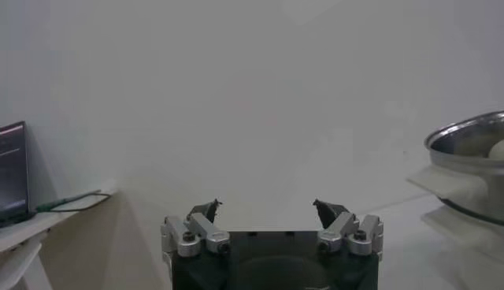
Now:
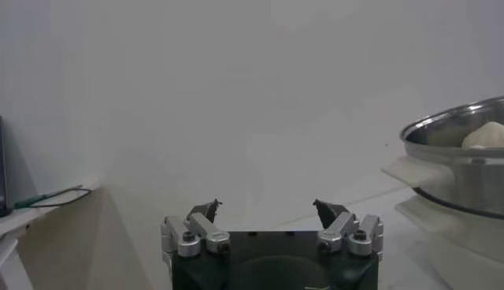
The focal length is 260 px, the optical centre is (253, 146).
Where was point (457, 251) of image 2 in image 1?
[491, 266]
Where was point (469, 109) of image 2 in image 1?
[498, 116]
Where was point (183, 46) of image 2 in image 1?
[200, 52]
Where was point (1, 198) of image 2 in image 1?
[24, 201]
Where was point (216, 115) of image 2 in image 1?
[233, 121]
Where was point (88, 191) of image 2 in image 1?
[107, 196]
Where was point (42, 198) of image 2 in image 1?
[62, 203]
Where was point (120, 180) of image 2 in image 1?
[136, 185]
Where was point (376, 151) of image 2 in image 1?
[394, 158]
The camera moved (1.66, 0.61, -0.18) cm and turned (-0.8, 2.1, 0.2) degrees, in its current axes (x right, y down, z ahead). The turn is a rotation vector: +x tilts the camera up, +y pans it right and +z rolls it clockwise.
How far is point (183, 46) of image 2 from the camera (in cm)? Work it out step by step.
Same point in image 1: (200, 52)
Lens distortion: small
Corrected for the turn = (200, 52) rotated by (0.8, -2.1, -0.2) degrees = (189, 47)
Shift in x = 189 - 183 = 6 px, too small to triangulate
Depth by eye ≈ 62.8 cm
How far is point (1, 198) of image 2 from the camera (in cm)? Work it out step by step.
Same point in image 1: (24, 201)
Lens distortion: small
Corrected for the turn = (24, 201) rotated by (0.8, -2.1, -0.2) degrees = (7, 200)
Shift in x = 7 - 1 = 6 px, too small to triangulate
Depth by eye ≈ 60.9 cm
